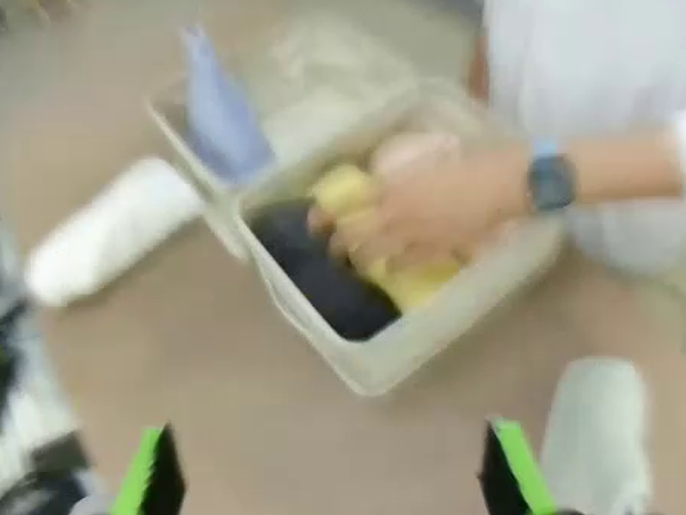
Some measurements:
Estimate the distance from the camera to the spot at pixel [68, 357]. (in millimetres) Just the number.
627
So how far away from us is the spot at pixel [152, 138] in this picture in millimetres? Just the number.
809
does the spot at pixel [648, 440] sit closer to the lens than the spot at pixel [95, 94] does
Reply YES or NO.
YES
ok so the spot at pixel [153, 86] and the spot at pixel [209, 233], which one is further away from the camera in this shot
spot at pixel [153, 86]
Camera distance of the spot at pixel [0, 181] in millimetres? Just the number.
823
